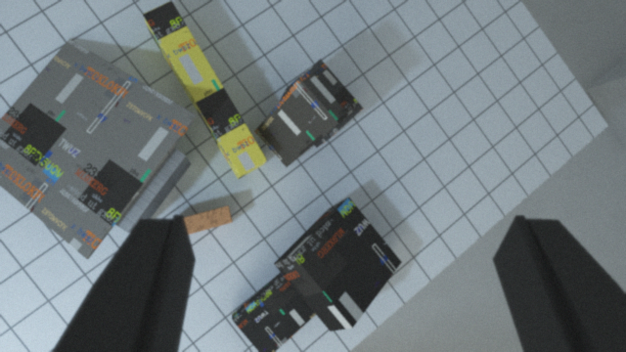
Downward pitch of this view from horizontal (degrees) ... 78
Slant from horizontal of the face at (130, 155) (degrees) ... 27
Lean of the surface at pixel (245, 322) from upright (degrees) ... 90
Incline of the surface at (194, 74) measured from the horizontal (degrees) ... 0
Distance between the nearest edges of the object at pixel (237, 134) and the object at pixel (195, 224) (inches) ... 1.3
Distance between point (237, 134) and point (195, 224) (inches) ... 4.4
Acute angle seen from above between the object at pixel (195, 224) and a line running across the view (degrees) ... 16
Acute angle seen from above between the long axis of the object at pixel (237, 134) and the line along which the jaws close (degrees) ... 58
